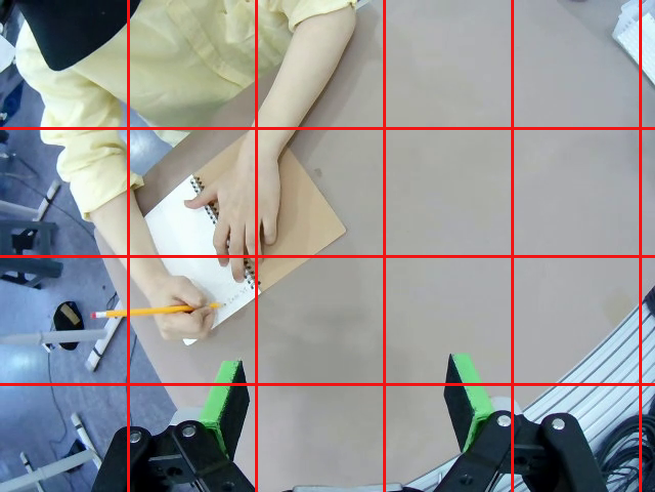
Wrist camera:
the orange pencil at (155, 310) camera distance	42 cm
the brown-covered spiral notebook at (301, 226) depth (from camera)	48 cm
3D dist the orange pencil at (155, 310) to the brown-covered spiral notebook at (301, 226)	22 cm
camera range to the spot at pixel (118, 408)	155 cm
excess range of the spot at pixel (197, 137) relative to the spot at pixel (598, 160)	13 cm
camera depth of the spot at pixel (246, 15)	46 cm
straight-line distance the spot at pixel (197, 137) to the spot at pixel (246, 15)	20 cm
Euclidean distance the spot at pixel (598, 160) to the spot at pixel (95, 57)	71 cm
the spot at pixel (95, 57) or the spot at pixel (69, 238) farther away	the spot at pixel (69, 238)
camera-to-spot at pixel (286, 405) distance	46 cm
